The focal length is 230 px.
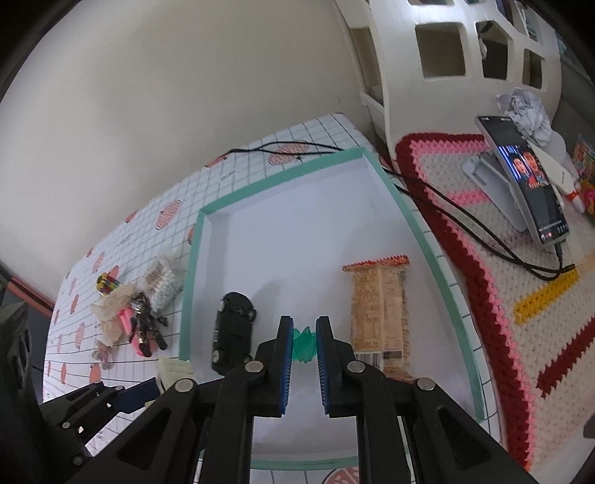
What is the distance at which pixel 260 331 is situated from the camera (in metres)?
0.20

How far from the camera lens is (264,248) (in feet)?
0.81

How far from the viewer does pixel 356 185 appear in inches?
9.71

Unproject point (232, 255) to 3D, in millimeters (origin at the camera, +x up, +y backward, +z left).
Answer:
(8, -257, 79)

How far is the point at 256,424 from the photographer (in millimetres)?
154

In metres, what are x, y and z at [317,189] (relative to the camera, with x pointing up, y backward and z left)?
(0.087, -0.264, -0.018)

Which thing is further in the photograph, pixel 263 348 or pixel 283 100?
pixel 283 100

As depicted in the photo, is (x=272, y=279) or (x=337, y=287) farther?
(x=272, y=279)

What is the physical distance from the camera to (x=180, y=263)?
0.29 m

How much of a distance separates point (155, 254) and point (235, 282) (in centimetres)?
20.6

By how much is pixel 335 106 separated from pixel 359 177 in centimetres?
31.4

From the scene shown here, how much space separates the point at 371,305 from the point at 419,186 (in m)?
0.16

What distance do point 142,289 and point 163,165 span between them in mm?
394

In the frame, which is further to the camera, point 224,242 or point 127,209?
point 127,209

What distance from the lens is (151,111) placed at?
35.6 centimetres

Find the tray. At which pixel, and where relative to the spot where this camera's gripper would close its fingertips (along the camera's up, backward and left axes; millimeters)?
(285,229), offset (72, -119, 19)

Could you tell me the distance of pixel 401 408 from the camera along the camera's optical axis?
0.206 feet

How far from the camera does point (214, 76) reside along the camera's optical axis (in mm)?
334
